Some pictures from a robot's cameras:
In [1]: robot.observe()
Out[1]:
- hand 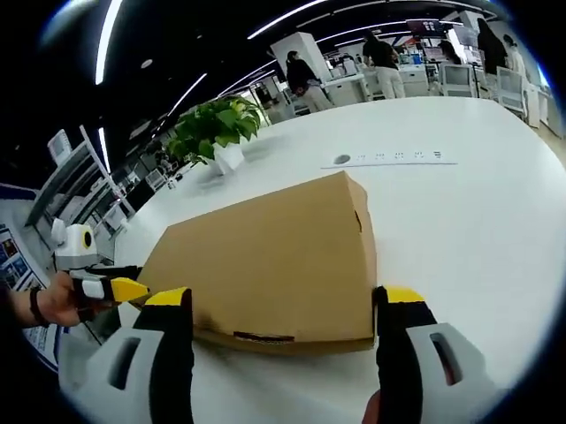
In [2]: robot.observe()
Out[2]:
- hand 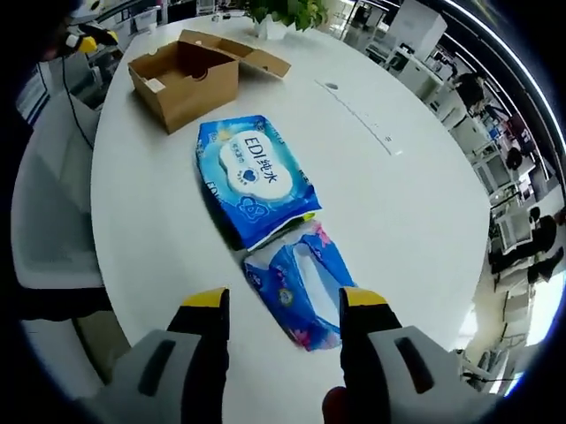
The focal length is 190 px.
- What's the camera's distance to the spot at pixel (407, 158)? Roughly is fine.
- approximately 36 cm
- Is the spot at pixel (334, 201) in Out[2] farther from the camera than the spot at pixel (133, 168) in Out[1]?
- no
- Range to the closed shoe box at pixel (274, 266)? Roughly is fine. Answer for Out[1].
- approximately 12 cm
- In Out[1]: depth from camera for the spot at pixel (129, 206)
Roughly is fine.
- approximately 162 cm
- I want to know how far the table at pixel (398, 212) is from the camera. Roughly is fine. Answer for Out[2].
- approximately 29 cm
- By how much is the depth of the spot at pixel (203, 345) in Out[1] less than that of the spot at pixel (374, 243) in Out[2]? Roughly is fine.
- 8 cm
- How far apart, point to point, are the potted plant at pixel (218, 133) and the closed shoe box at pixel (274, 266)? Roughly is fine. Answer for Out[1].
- approximately 56 cm
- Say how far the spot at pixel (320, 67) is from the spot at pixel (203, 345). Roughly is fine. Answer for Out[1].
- approximately 529 cm
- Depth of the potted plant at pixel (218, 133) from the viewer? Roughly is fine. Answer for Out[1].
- approximately 55 cm
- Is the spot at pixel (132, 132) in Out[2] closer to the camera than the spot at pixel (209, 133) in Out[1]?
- yes
